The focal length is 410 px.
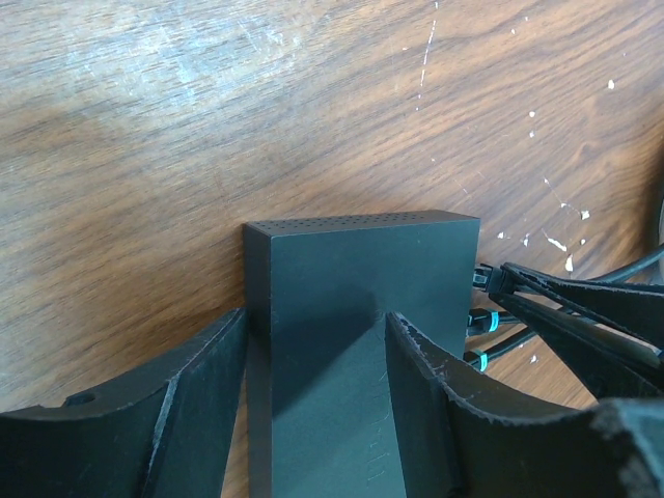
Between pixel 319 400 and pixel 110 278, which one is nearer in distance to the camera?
pixel 110 278

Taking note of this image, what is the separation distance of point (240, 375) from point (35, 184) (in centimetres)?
8.2

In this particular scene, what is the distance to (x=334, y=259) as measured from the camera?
0.14 m

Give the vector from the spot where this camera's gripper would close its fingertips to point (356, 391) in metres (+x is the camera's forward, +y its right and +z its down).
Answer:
(0.011, 0.015, 0.030)

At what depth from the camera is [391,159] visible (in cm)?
17.5

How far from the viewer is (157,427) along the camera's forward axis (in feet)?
0.23

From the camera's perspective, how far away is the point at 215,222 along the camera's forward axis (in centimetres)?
14.1

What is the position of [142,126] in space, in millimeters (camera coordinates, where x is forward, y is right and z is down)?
(122, -60, -38)

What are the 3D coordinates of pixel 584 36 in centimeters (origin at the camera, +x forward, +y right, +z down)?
(22.8, 14.0, -12.3)

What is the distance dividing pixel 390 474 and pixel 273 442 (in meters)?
0.07

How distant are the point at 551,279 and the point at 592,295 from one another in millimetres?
24

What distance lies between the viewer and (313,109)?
0.15 m

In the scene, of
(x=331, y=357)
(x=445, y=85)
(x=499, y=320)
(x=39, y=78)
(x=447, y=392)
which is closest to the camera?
(x=447, y=392)

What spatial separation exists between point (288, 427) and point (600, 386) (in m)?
0.12

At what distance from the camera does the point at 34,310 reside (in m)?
0.12

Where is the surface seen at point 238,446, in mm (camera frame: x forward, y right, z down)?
(167, -42, 81)

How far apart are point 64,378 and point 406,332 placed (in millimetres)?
108

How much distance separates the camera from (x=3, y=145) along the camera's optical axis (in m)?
0.11

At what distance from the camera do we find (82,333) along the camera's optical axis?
0.13 m

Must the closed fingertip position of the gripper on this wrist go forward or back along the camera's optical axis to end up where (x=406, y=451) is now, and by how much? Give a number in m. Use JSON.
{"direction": "back", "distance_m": 0.041}

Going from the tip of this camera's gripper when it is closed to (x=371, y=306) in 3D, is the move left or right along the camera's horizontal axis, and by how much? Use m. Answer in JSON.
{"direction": "right", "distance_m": 0.021}

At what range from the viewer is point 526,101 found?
213 millimetres

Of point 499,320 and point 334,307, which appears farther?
point 499,320

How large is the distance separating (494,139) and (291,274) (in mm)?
138

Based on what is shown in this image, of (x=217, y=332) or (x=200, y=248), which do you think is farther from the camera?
(x=200, y=248)

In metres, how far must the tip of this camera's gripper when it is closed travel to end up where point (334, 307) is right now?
0.009

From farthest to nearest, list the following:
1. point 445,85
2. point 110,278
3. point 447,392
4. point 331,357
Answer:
point 445,85, point 331,357, point 110,278, point 447,392
